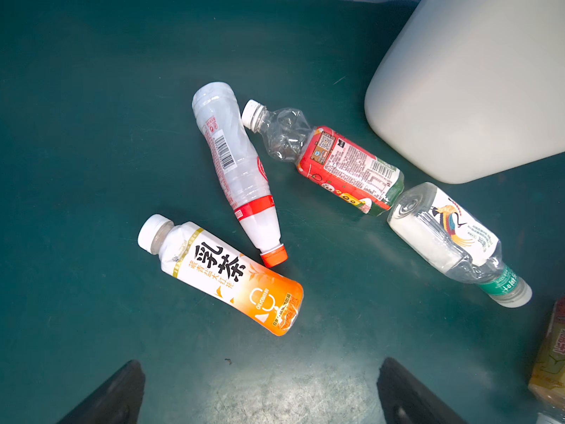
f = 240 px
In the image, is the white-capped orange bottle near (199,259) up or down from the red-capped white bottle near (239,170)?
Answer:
down
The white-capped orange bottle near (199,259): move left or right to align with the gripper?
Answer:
right
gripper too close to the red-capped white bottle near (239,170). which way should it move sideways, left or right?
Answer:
right
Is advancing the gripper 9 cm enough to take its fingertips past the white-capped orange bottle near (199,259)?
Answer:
no
